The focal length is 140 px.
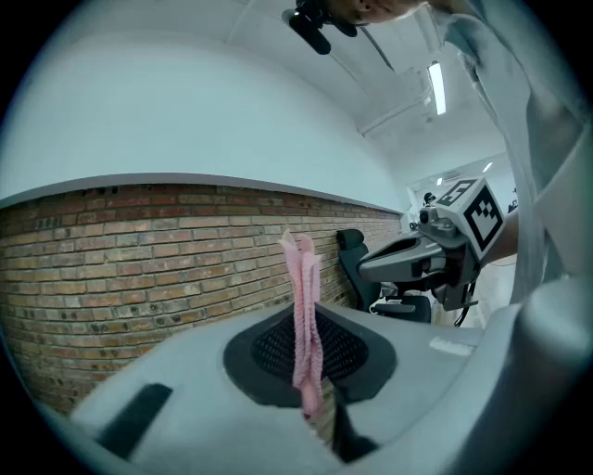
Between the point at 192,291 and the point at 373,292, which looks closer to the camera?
the point at 192,291

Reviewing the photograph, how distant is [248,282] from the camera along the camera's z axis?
0.677 meters

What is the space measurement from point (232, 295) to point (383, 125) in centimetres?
317.2

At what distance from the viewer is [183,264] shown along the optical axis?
0.504 m

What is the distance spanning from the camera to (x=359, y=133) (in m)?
2.006

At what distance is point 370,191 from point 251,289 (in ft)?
5.486

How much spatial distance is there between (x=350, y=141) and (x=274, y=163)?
4.804ft

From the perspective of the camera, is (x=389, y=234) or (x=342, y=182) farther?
(x=389, y=234)

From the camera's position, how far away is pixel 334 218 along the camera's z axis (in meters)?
1.241

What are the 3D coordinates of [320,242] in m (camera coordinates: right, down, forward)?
(0.154, 0.055, 1.059)

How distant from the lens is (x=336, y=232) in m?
1.218

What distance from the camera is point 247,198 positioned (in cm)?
75.3

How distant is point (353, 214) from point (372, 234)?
1.679 ft

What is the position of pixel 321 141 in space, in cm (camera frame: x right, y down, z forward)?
(20.0, -85.7, 112.7)

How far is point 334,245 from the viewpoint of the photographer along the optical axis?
1.160m

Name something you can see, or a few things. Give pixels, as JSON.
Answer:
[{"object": "cloth", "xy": [303, 315]}]

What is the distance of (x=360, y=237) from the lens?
1.209 meters

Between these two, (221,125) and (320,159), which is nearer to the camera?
(221,125)
